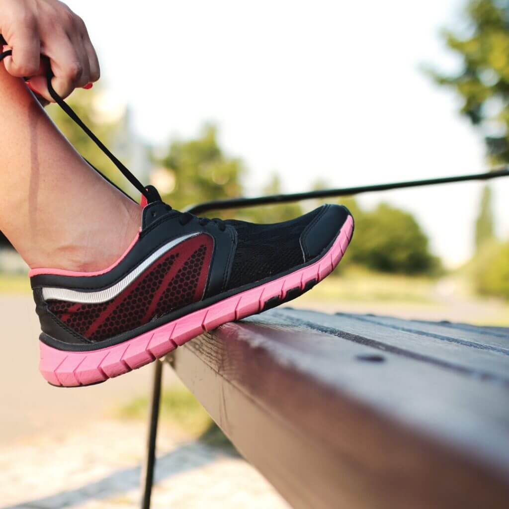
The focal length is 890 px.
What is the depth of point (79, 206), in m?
0.718
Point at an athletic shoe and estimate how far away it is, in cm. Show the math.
Location: (176, 287)
Endpoints: (42, 338), (352, 223)
Size in the image = sqrt((352 - 42)^2 + (338 - 223)^2) = 331 px
Physical size: about 26.5 cm
Distance = focal length * physical size / size in the image = 890 * 26.5 / 331 = 71.3 cm
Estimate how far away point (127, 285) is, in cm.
70.3
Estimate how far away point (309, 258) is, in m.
0.732
